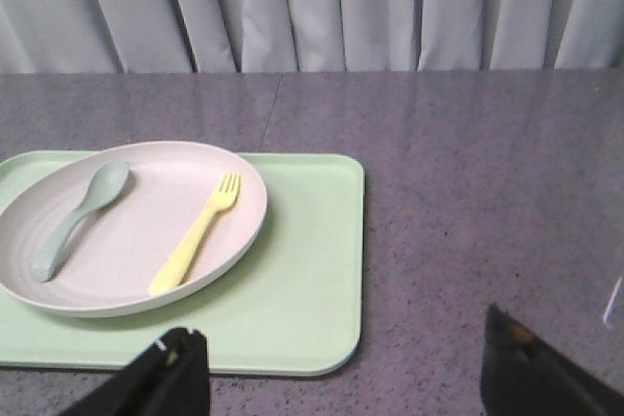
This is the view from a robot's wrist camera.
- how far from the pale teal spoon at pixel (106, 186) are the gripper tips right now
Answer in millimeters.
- 442 mm
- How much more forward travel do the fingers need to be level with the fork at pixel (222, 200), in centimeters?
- 35.8 cm
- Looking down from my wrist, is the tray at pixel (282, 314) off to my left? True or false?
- true
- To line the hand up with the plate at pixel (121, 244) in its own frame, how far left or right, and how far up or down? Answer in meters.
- left 0.186 m, then down 0.106 m
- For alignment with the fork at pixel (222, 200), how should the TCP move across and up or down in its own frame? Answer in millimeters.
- left 108 mm, then down 82 mm
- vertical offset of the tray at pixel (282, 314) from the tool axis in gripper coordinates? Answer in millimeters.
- down 129 mm
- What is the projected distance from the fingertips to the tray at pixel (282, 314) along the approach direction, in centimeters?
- 23.5 cm
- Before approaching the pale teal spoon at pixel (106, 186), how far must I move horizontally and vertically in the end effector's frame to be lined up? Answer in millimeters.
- left 221 mm, then down 74 mm
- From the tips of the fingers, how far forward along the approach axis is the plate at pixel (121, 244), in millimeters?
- 311 mm
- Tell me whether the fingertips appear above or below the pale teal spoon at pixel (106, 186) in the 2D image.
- below
